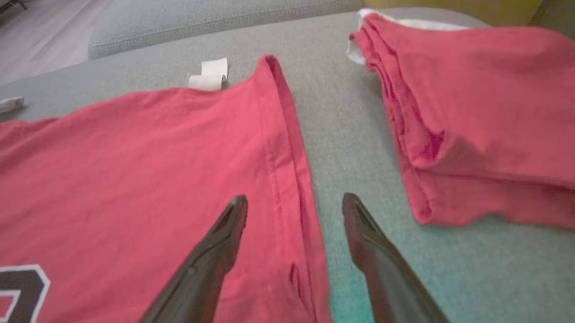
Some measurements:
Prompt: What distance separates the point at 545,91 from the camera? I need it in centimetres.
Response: ~13 centimetres

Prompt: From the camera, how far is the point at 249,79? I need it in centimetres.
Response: ~20 centimetres

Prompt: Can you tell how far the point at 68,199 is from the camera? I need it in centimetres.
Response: ~15 centimetres

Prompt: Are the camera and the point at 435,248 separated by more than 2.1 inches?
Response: yes

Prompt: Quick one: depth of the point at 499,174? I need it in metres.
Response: ~0.11 metres

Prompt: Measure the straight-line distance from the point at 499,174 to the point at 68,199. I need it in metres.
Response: ~0.25 metres

